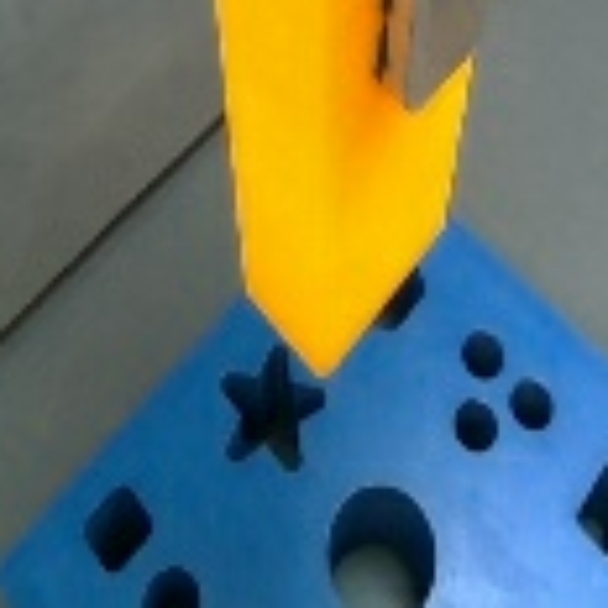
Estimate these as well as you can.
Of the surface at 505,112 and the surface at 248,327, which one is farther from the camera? the surface at 505,112
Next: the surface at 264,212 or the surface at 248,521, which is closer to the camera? the surface at 264,212
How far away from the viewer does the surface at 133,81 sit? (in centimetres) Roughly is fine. around 50 centimetres
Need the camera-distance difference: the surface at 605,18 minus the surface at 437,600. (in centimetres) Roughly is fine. around 19 centimetres
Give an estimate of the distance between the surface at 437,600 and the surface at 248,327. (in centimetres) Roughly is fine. around 12 centimetres
